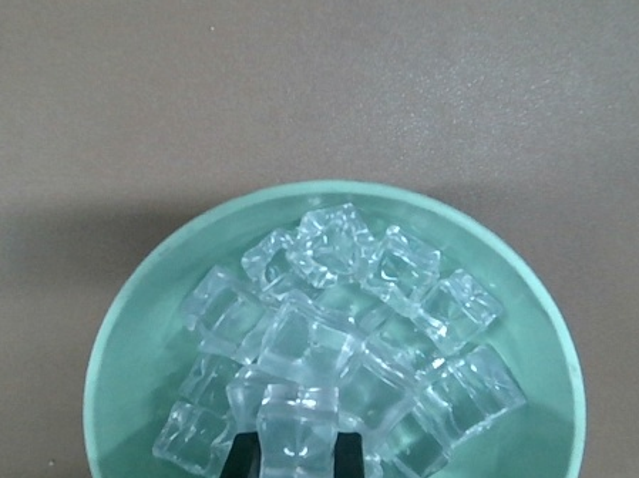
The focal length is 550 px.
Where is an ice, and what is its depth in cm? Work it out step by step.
Position in the image: (458, 310)
Endpoints: (430, 338), (482, 285)
Size in the image = √((482 - 430)² + (338 - 285)²) = 74 px
True size ≈ 2.3 cm
Distance = focal length × true size / size in the image = 550 × 2.3 / 74 = 17.1 cm
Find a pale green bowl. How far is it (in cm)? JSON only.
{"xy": [518, 471], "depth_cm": 16.1}
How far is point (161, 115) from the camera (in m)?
0.187
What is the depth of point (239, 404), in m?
0.166
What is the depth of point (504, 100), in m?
0.183
